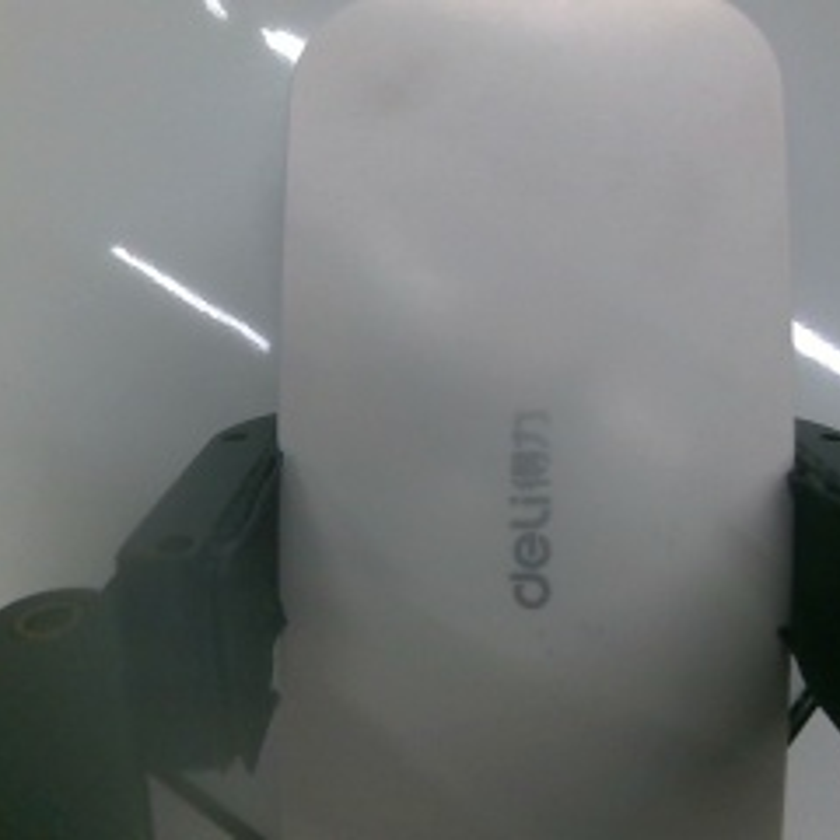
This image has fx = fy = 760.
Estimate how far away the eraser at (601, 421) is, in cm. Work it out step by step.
Real size ≈ 6.0 cm
Endpoints: (282, 415), (792, 426)
Size in pixels = sqrt((792 - 282)^2 + (426 - 415)^2) = 510 px
Distance from the camera = focal length * real size / size in pixels = 760 * 6.0 / 510 = 8.9 cm
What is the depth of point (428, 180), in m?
0.092
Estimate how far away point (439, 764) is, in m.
0.087
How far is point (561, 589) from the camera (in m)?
0.086
